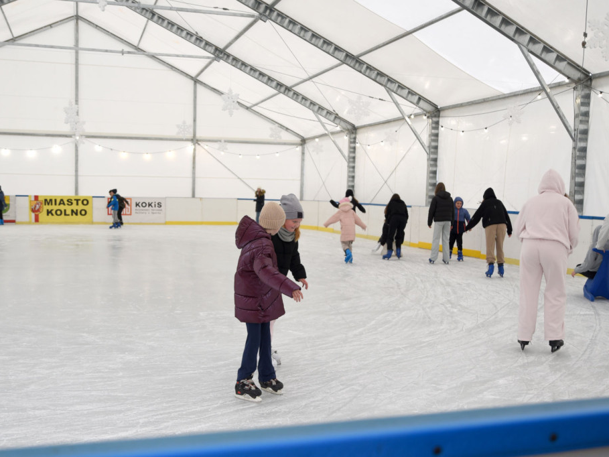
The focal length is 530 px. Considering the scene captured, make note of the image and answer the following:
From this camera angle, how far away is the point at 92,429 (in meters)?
2.65

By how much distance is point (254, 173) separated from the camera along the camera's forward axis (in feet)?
80.6

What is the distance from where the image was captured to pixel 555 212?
4176mm

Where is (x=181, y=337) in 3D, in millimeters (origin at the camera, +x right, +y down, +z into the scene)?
(-1050, 927, 4537)

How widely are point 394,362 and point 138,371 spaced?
1.82 meters

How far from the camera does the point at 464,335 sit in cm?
485

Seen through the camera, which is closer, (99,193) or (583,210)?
(583,210)

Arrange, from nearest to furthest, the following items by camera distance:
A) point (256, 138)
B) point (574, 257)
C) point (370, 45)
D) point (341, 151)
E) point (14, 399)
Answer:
1. point (14, 399)
2. point (574, 257)
3. point (370, 45)
4. point (341, 151)
5. point (256, 138)

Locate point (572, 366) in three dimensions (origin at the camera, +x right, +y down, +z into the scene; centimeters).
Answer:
(197, 102, 391)

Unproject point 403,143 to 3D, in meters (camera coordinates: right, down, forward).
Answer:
(3.24, -2.77, 17.40)

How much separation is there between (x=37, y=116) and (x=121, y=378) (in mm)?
21403

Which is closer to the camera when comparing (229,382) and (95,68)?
(229,382)

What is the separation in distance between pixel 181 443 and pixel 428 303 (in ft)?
19.0

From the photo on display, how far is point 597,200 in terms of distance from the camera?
10018 millimetres

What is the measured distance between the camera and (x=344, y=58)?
47.2 feet

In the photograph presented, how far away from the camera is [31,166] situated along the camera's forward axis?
71.3 ft

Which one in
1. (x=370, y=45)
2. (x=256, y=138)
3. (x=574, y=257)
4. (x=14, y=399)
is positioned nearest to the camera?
(x=14, y=399)

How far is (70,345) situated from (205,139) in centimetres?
2028

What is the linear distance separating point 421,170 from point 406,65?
13.0ft

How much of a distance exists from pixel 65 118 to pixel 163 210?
15.9 feet

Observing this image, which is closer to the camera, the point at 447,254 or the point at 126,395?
the point at 126,395

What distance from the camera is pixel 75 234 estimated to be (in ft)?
48.2

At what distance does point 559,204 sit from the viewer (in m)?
4.19
